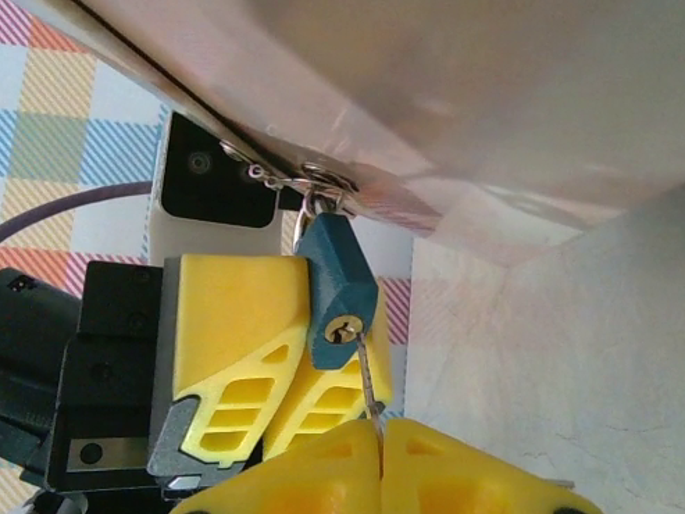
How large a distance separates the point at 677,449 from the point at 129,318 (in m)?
0.189

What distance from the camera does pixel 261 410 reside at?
0.131 metres

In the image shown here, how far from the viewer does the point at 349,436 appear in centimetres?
8.4

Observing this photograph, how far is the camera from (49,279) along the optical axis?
692mm

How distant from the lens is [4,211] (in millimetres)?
697

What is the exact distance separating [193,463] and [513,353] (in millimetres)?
239

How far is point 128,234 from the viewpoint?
2.311 feet

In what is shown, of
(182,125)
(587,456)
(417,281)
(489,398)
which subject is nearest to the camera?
(182,125)

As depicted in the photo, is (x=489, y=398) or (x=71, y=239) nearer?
(x=489, y=398)

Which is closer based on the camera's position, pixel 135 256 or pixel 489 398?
pixel 489 398

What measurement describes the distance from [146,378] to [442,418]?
0.357 meters

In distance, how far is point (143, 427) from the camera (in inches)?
6.64

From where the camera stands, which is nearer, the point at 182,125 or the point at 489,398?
the point at 182,125

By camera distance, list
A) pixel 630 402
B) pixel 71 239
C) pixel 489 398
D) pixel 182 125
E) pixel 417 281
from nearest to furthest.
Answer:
pixel 182 125 < pixel 630 402 < pixel 489 398 < pixel 417 281 < pixel 71 239

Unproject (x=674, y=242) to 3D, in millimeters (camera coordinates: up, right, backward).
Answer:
(5, 123, -194)

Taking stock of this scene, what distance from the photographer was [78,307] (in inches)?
9.50

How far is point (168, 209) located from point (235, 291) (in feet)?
0.260

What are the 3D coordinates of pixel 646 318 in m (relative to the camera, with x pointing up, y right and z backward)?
(-0.024, 0.119, -0.207)

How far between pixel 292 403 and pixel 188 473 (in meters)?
0.039

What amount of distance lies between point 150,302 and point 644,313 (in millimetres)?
182

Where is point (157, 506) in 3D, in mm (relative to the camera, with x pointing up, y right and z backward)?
(-114, -84, -256)

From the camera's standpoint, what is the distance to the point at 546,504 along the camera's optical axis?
0.208ft

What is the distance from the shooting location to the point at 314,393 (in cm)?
12.8
